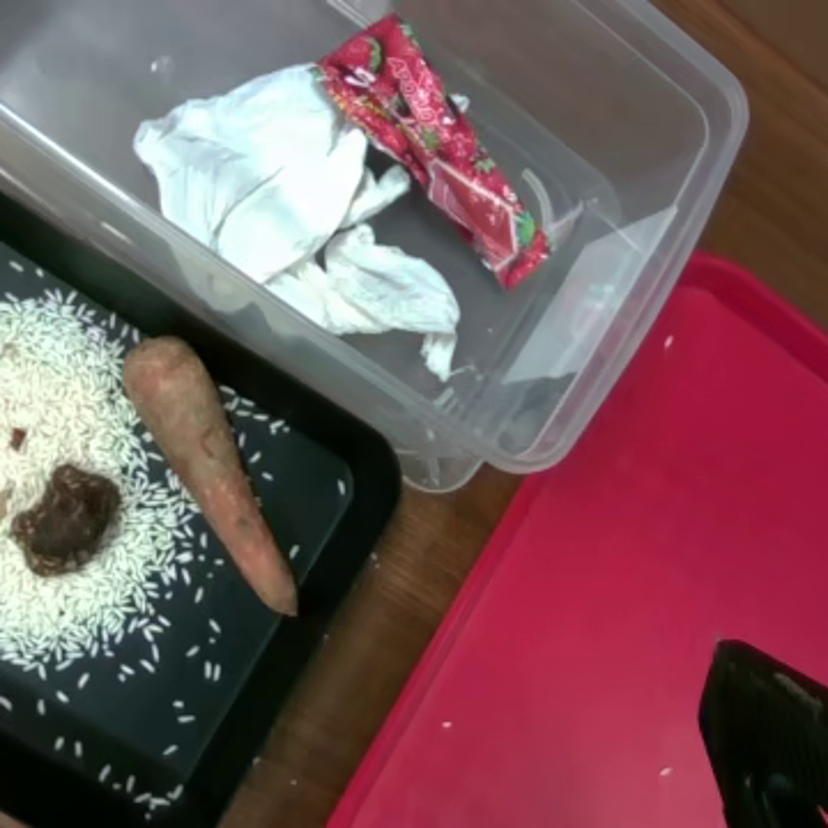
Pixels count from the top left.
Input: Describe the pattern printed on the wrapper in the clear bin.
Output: The red wrapper is printed with strawberry-like fruits, green leaves and pale lettering.
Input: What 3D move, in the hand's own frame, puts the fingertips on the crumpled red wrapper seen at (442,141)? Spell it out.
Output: Right: four centimetres, up: four centimetres, forward: twenty-nine centimetres
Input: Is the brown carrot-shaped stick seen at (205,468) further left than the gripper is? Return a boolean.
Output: True
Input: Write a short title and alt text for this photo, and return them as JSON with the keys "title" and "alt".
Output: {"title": "Sorting Scraps on a Table", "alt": "A black tray with white rice and a carrot beside a clear plastic bin holding a crumpled white napkin and a red wrapper, with a red tray nearby."}
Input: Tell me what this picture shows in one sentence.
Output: A wooden table seen from above holds a black tray of scattered rice with a carrot and a dark brown lump, a clear plastic container with a white napkin and a red wrapper, and a red tray.
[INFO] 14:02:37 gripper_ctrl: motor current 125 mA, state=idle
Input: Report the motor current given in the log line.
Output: 125 mA
